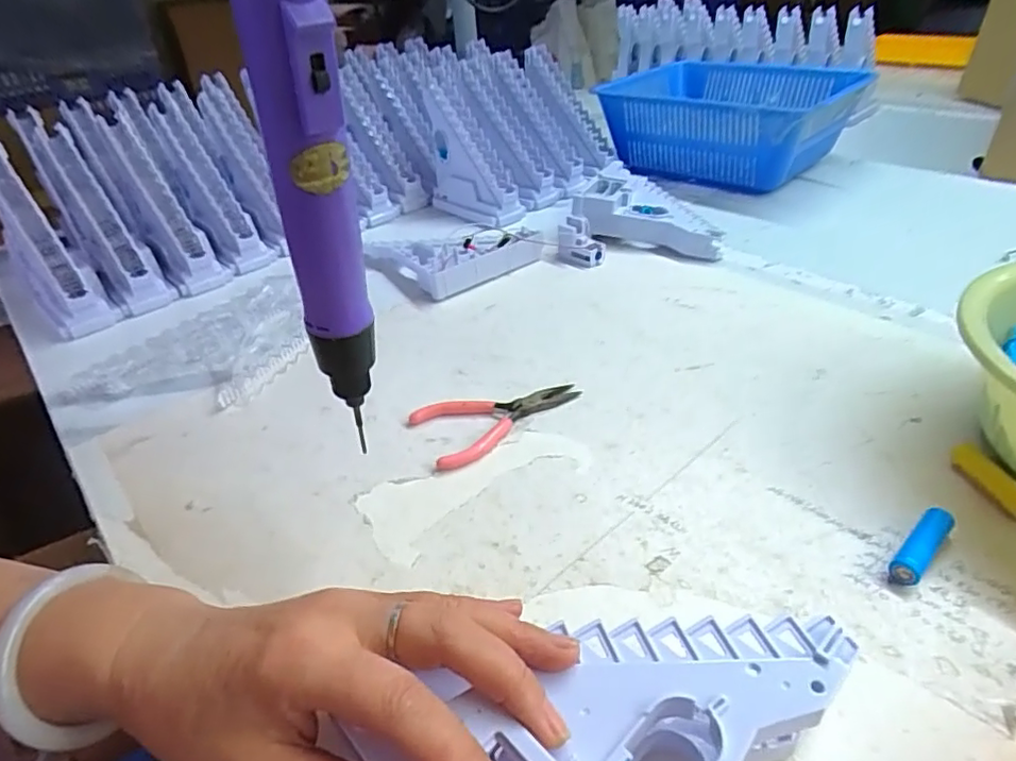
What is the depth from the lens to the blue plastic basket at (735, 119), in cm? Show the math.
Edges: (596, 93), (864, 108)
Real size parallel to the image plane ≈ 36.8 cm
Apparent size = sqrt((864 - 596)^2 + (108 - 93)^2) = 268 px
Focal length ≈ 610 px
Distance = focal length * real size / apparent size = 610 * 36.8 / 268 = 83.8 cm
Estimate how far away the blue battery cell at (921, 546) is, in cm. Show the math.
Edges: (945, 509), (894, 584)
Real size parallel to the image plane ≈ 4.7 cm
Apparent size = sqrt((945 - 894)^2 + (584 - 509)^2) = 91 px
Distance = focal length * real size / apparent size = 610 * 4.7 / 91 = 31.5 cm
